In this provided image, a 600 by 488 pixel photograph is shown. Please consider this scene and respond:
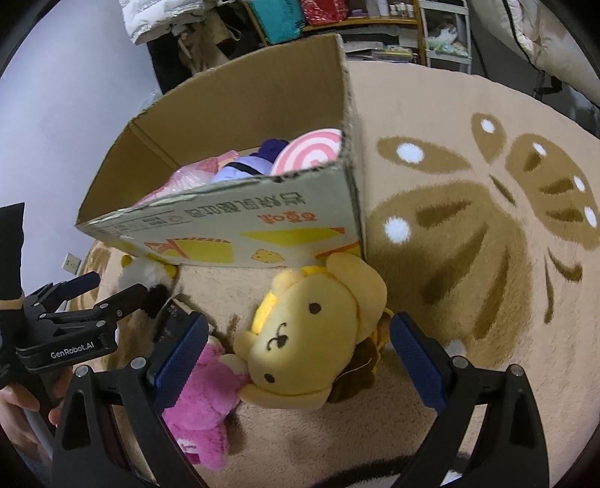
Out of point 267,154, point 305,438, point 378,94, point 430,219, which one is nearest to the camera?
point 305,438

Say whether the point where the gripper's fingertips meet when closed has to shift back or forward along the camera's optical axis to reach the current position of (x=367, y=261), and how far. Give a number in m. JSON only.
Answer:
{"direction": "forward", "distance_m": 0.035}

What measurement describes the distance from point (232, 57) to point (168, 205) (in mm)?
1156

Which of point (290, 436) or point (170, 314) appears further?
point (170, 314)

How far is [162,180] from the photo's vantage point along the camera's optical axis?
25.5cm

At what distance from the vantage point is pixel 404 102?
0.228 metres

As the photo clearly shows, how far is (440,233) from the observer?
152 mm

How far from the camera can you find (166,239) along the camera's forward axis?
0.456 ft

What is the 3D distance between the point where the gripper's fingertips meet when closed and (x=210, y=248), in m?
0.075

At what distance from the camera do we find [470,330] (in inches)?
4.67

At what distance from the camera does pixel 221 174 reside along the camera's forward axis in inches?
6.67

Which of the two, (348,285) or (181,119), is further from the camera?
(181,119)

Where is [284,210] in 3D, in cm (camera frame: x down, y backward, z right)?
(-1.6, -9.3, -0.6)

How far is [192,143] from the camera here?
0.237m

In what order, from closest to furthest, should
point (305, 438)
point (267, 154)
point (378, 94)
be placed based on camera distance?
point (305, 438), point (267, 154), point (378, 94)

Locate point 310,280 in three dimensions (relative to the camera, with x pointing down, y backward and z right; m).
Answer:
(0.018, -0.128, 0.006)

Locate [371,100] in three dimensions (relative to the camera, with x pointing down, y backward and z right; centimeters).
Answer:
(-19.2, -24.5, 9.4)

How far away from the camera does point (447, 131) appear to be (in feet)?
0.617

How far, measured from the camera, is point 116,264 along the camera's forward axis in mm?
269

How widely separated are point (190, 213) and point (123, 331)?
22.8 centimetres

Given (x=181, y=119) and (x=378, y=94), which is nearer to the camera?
(x=181, y=119)

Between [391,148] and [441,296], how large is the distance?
14.5 centimetres

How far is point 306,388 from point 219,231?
98mm

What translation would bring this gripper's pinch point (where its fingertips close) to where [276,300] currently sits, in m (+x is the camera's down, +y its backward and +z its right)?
(-0.005, -0.007, -0.015)

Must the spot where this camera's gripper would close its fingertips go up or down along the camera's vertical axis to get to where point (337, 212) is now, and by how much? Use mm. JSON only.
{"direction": "up", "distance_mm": 51}

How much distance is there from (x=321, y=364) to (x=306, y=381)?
13mm

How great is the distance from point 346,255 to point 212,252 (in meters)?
0.093
